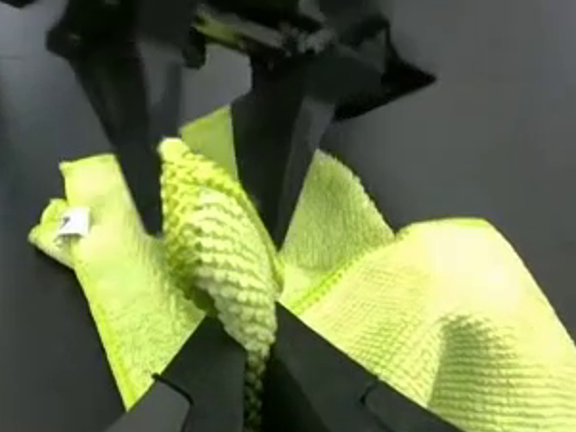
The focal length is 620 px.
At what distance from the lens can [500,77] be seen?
0.352 m

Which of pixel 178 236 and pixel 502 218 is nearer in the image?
pixel 178 236

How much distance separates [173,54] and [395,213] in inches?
4.79

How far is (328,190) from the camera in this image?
247mm

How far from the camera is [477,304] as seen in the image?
6.46 inches

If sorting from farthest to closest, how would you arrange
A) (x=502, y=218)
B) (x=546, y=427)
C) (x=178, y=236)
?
(x=502, y=218) → (x=546, y=427) → (x=178, y=236)

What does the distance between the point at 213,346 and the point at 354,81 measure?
168mm

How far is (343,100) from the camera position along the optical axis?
24.1cm

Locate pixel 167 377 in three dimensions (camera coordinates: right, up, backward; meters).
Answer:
(-0.015, -0.020, -0.073)

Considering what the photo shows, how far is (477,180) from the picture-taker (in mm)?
285

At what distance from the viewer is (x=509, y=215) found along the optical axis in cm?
26.8

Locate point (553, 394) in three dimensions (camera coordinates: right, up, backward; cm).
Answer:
(6.1, -4.2, -15.6)

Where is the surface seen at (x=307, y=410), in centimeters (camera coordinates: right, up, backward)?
(0.2, -2.2, -7.0)

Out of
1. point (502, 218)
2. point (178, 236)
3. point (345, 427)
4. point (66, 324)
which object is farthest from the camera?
point (502, 218)

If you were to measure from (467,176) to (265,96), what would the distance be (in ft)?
0.355

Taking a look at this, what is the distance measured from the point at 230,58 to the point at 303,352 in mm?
316

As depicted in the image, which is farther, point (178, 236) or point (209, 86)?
point (209, 86)

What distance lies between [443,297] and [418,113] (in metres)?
0.180

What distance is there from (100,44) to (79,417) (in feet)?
0.390

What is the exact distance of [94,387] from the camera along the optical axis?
199mm

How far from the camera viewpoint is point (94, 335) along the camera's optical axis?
21.5cm

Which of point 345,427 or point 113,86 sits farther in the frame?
point 113,86

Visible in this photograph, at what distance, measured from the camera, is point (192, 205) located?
0.098 m
